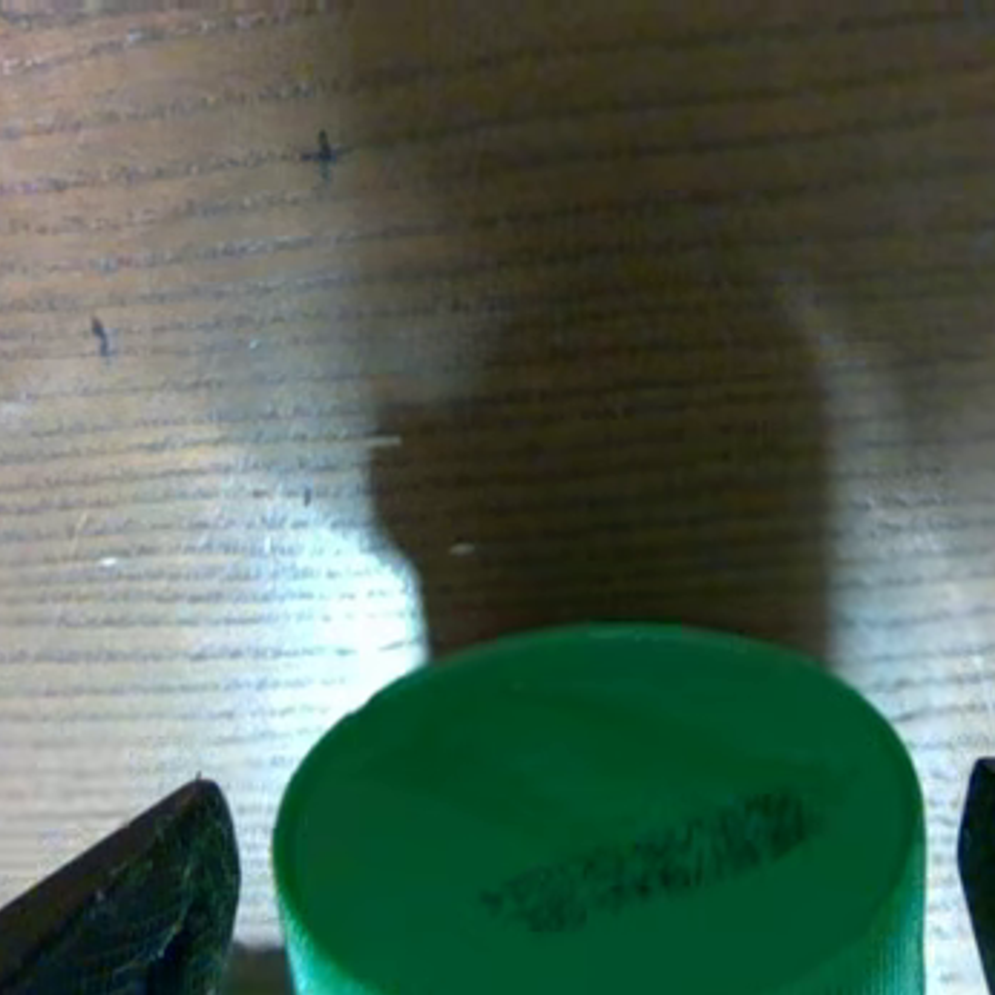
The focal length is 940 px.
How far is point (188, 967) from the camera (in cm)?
8.5
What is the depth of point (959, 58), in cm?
10.3
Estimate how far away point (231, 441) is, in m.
0.124
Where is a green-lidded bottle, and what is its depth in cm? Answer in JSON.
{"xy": [599, 823], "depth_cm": 8.3}
